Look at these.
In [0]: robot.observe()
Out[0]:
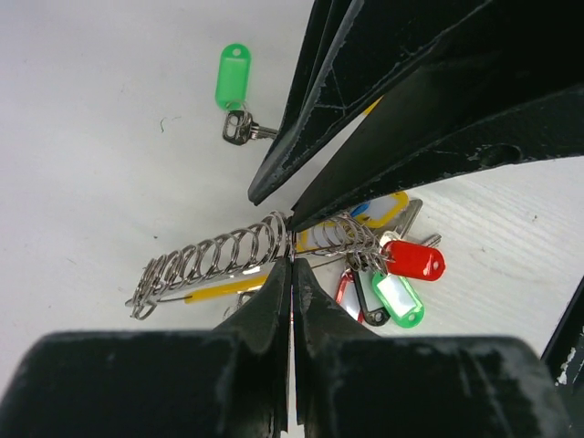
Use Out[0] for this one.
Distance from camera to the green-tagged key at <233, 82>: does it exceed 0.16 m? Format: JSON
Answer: {"result": true}
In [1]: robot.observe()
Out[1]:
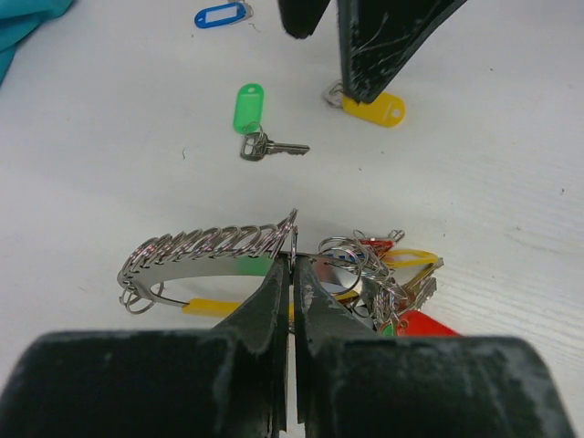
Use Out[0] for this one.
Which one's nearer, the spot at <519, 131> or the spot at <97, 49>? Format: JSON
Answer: {"result": "spot at <519, 131>"}
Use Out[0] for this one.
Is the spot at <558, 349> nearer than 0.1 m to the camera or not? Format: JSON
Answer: {"result": false}
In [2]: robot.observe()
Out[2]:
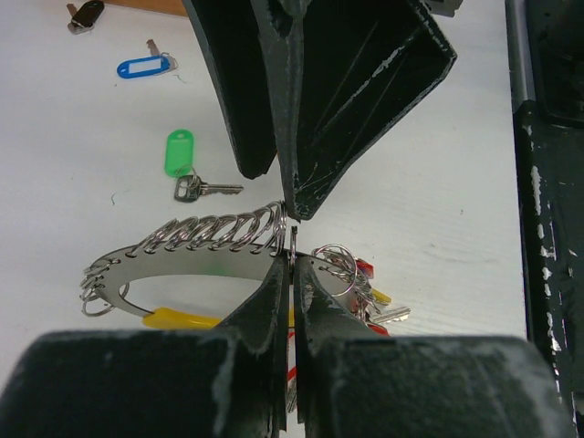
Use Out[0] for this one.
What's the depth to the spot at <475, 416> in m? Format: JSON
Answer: {"result_m": 0.030}
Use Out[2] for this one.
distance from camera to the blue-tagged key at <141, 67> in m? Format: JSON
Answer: {"result_m": 0.334}
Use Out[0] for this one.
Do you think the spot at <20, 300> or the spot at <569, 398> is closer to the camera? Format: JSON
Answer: {"result": "spot at <569, 398>"}
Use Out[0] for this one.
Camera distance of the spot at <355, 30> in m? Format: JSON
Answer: {"result_m": 0.073}
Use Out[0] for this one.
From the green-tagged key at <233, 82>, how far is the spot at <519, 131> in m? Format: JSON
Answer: {"result_m": 0.212}
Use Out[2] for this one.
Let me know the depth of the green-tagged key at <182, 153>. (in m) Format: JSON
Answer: {"result_m": 0.287}
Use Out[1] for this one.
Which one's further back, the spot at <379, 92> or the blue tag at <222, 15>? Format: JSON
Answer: {"result": "blue tag at <222, 15>"}
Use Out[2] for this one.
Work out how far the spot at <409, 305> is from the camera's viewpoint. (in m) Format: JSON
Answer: {"result_m": 0.237}
